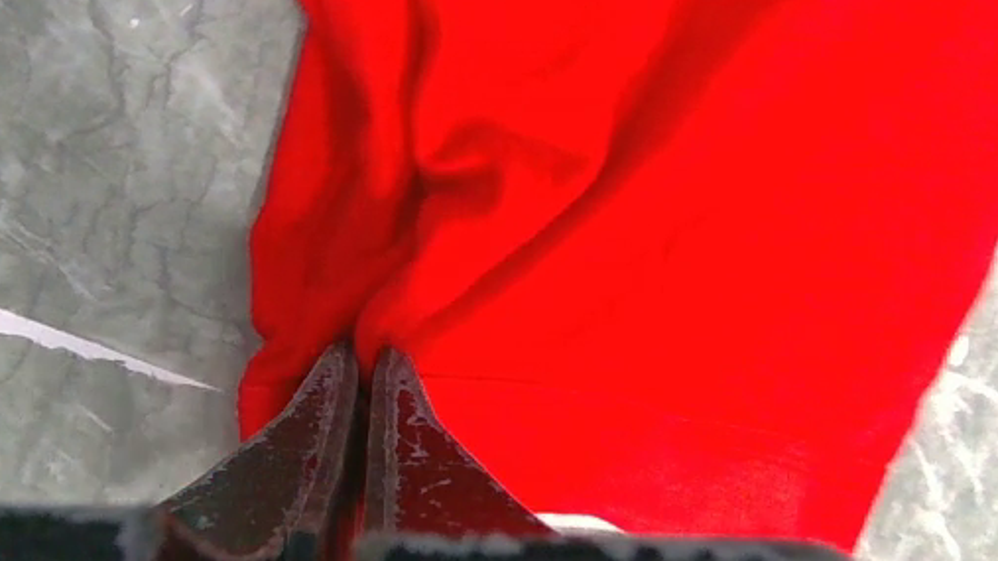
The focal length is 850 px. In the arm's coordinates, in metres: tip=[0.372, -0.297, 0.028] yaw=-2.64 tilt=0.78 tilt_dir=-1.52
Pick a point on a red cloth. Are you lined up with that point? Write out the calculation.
Red cloth: pixel (686, 6)
Spot straight below the gripper: (348, 345)
Error right in the image ≈ 0.070 m
Error up in the image ≈ 0.064 m
Image right, in the arm's axes = (cos(yaw), sin(yaw)) = (cos(-2.64), sin(-2.64)) = (-0.877, -0.481)
Image up, in the arm's axes = (-sin(yaw), cos(yaw)) = (0.481, -0.877)
Move = error right × image right + error up × image up = 0.070 × (-0.877, -0.481) + 0.064 × (0.481, -0.877) = (-0.031, -0.090) m
Goal = tip + move = (0.372, -0.297) + (-0.031, -0.090) = (0.341, -0.387) m
Length of the move = √((-0.031)² + (-0.090)²) = 0.095 m
Lined up (within 0.02 m)? 0.095 ≥ 0.02, so no
